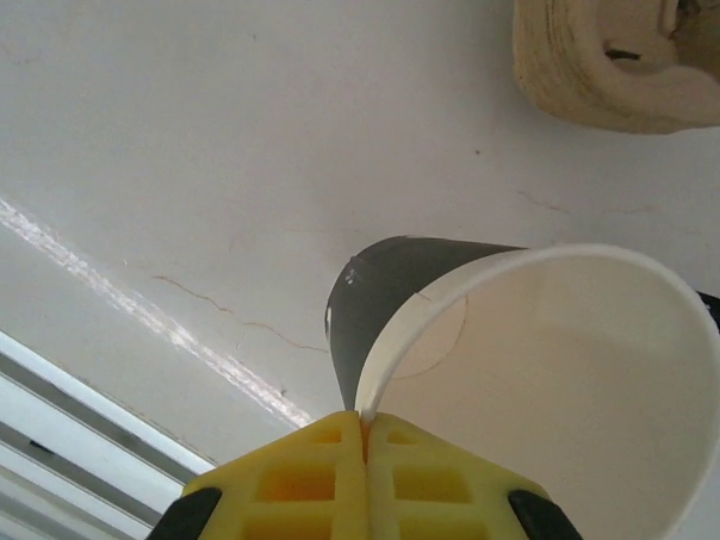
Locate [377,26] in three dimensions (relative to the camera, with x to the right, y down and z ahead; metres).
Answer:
(0.008, -0.117, 0.224)

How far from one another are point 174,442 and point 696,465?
22.4 cm

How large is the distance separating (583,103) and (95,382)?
252 millimetres

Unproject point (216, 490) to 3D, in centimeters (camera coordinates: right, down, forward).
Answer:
(-2.0, 3.0, 6.3)

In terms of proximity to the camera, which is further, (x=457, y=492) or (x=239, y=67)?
(x=239, y=67)

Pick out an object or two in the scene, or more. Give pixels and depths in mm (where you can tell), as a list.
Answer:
- tan moulded-pulp two-cup carrier [612,57]
- small open-topped paper cup [564,379]: 143 mm
- white table [159,129]: 215 mm

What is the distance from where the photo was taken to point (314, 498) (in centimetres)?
7.2

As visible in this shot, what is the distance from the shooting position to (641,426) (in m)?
0.123

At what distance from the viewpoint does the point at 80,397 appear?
22.9 centimetres

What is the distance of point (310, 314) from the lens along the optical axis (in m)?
0.242

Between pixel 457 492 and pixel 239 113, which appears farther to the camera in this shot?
pixel 239 113

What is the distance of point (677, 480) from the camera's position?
112mm

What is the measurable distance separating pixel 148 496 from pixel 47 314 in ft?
0.354

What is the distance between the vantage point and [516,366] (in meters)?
0.158

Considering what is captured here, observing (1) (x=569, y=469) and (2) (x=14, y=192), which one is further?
(2) (x=14, y=192)

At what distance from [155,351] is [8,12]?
160mm

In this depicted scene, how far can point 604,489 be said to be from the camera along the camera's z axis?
0.404ft

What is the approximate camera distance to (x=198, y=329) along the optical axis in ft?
0.766
